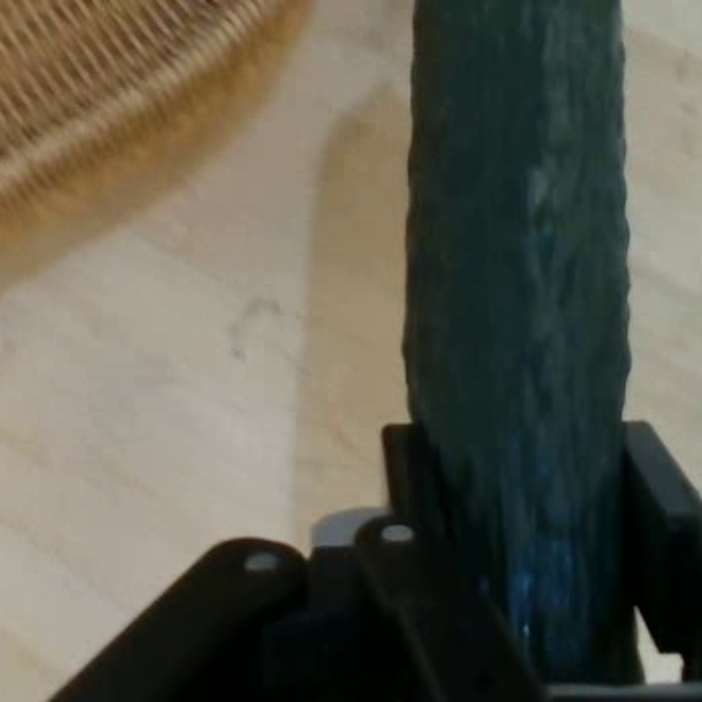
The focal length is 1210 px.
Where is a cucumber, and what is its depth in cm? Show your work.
Pixel: (517, 355)
Edges: (408, 244), (625, 239)
Apparent span = √((625 - 408)² + (244 - 239)²) = 217 px
Real span ≈ 3.1 cm
Distance = focal length × real span / apparent span = 1210 × 3.1 / 217 = 17.3 cm
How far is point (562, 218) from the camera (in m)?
0.17
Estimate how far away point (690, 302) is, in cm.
35.7
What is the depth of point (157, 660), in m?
0.12
